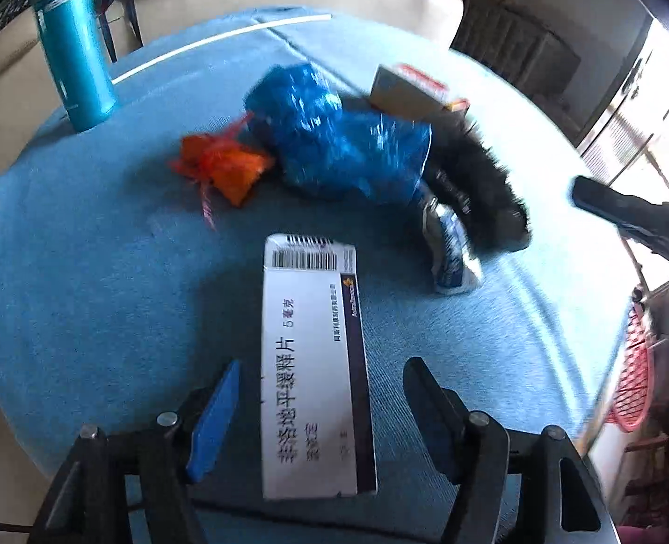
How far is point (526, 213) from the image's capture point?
16.1 cm

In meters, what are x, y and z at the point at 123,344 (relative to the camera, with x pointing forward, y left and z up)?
(0.114, 0.107, -0.035)

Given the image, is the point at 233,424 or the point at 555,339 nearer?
the point at 233,424

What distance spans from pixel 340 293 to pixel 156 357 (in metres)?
0.10

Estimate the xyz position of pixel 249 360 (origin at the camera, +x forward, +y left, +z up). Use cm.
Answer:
(12.4, 3.9, -4.1)

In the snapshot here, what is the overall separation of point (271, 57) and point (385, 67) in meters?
0.17

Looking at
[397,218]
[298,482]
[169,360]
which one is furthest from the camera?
[397,218]

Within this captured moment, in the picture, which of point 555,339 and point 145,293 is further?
point 555,339

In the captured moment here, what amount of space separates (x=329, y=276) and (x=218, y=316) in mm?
58

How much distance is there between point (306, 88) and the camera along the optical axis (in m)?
0.14

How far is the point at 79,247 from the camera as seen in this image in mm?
132

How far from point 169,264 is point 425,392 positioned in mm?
138

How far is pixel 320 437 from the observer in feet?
0.34

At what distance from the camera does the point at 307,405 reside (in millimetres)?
108

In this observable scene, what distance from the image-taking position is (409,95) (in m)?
0.20

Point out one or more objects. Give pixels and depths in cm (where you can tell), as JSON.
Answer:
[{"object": "round table", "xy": [87, 294], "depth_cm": 12.0}, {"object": "teal flask", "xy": [76, 55]}, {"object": "orange crumpled wrapper", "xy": [223, 168], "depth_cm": 15.4}, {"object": "black plastic bag", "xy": [485, 182], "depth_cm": 16.6}, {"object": "blue crinkled bag", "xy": [345, 144], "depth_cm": 14.3}, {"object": "white medicine box", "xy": [316, 369], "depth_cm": 11.6}]

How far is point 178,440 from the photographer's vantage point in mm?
61

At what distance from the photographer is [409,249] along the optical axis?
0.554 feet
